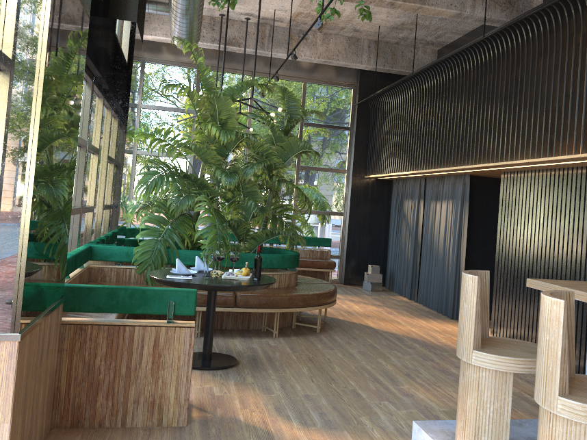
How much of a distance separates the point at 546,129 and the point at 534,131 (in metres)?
0.20

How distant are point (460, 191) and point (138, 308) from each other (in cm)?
573

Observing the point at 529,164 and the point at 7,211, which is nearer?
the point at 7,211

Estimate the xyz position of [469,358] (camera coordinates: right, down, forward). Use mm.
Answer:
(971, 763, 3327)

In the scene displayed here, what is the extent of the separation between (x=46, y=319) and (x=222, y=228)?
3.49m

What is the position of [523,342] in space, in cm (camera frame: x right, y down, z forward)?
(138, 73, 359)

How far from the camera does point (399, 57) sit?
35.0 feet

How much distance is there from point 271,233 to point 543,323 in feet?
16.3

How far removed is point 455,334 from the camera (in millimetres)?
7335

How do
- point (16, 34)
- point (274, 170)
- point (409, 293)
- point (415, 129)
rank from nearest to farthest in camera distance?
point (16, 34) → point (274, 170) → point (415, 129) → point (409, 293)

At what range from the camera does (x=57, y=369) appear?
3776 millimetres

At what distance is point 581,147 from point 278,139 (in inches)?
145

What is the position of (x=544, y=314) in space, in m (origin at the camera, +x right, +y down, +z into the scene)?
(1.11, 0.42, 2.65)

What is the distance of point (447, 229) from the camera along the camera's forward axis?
344 inches

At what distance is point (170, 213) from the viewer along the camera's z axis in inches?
274

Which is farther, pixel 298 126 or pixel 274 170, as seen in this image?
pixel 298 126

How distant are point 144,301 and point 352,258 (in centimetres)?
775

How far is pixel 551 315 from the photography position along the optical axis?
259 centimetres

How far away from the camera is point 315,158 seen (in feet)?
23.5

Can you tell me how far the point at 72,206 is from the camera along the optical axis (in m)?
6.43

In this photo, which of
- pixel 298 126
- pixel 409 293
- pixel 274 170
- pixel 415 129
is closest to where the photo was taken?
pixel 274 170

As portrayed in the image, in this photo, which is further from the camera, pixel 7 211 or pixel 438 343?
pixel 438 343

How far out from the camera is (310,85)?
11.3m
